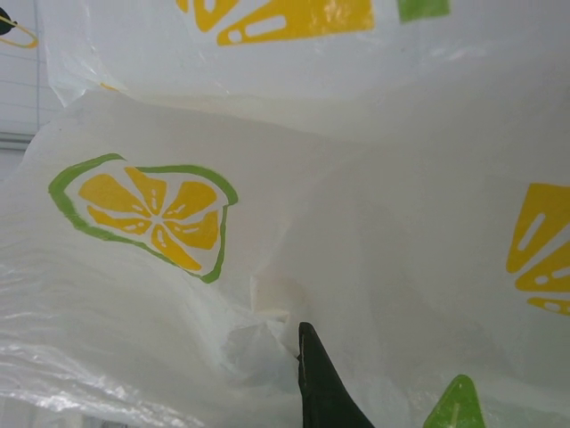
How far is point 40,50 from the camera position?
1.833 feet

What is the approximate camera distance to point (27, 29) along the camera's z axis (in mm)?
519

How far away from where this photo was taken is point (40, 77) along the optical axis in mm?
612
